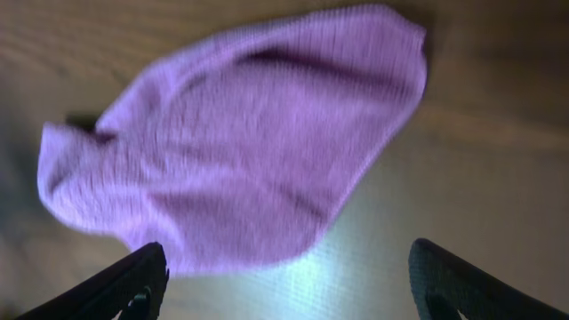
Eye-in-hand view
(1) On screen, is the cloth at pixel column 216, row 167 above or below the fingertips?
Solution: above
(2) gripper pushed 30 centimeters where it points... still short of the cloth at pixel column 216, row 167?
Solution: no
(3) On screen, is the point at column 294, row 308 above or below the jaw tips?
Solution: below
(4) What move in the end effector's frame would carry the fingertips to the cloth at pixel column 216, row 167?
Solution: left by 4.8 centimeters / down by 2.1 centimeters / forward by 11.4 centimeters
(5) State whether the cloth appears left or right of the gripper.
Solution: left
